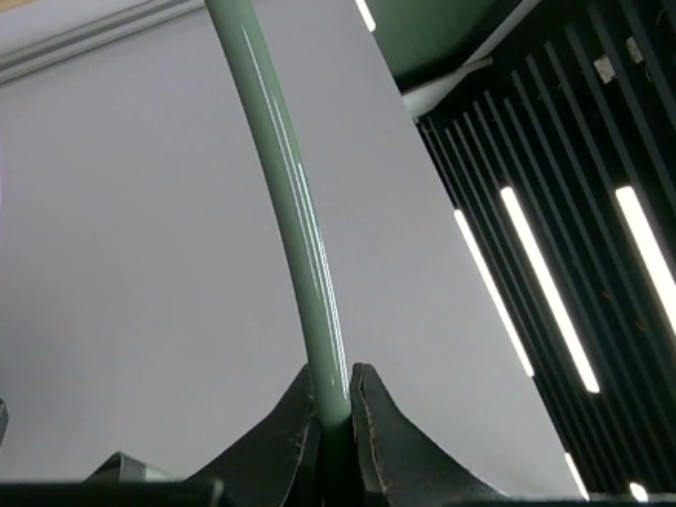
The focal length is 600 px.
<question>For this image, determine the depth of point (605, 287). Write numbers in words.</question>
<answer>Two hundred sixty-four centimetres.</answer>
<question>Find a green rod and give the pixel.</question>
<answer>(281, 170)</answer>
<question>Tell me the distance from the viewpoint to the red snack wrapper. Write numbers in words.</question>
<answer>Can't see any red snack wrapper.</answer>
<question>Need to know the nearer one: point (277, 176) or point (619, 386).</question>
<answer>Point (277, 176).</answer>
